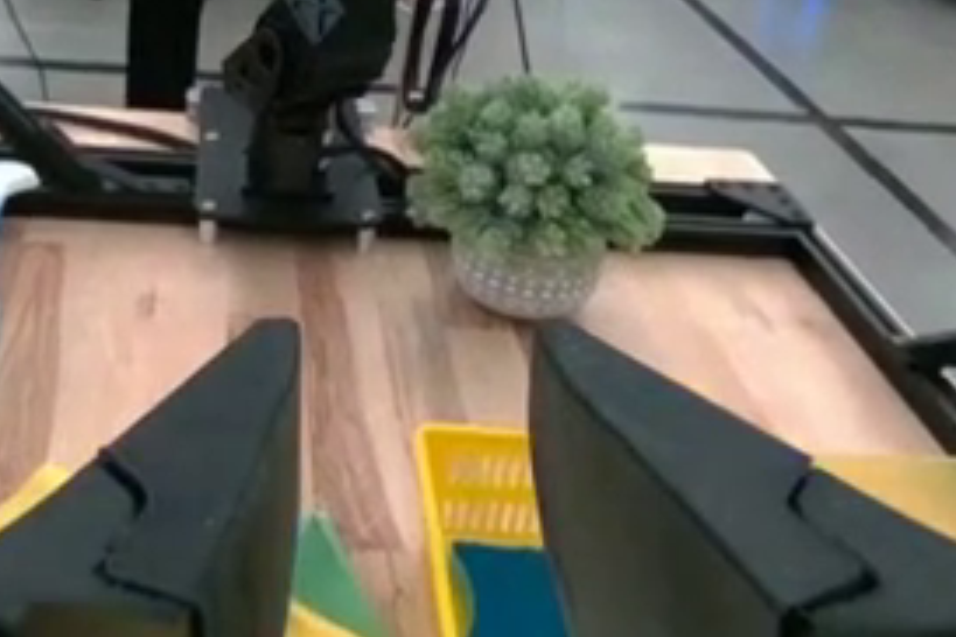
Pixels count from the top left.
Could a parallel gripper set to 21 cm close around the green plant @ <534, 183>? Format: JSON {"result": true}
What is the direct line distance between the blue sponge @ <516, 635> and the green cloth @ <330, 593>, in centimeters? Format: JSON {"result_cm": 7.9}
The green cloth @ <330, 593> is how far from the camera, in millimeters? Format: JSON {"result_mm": 488}
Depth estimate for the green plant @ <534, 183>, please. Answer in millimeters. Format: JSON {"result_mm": 643}
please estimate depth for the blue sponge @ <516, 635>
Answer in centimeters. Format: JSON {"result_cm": 47.6}
